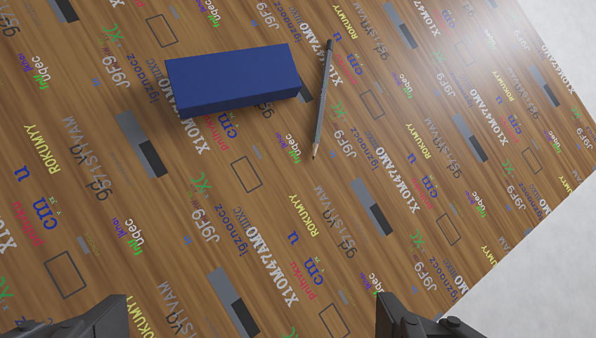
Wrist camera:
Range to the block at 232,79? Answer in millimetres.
It's roughly 281mm from the lens.
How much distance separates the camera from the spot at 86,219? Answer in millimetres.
The depth is 252mm.
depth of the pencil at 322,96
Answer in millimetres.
Depth: 324mm.
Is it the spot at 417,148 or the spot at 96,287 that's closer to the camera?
Should be the spot at 96,287.
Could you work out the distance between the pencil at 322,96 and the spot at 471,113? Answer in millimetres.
Somewhere around 205mm.
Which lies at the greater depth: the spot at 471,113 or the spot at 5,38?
That's the spot at 471,113.
